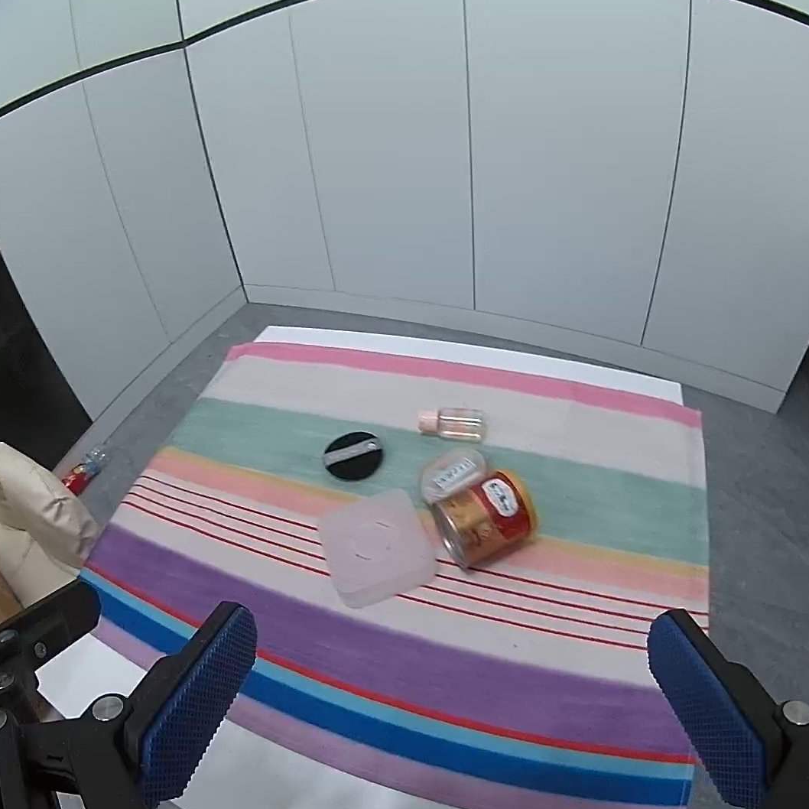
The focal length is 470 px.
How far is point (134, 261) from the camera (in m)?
1.052
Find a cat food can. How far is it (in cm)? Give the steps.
Pixel: (487, 518)
Opposite edges: (469, 487), (504, 551)
Size in the image = √((504 − 469)² + (551 − 487)²) = 73 px
True size ≈ 5.3 cm
Distance = focal length × true size ÷ size in the image = 470 × 5.3 ÷ 73 = 34.1 cm
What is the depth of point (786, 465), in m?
0.976
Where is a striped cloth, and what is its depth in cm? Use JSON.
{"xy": [500, 690], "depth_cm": 29.7}
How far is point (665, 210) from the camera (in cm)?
84.4
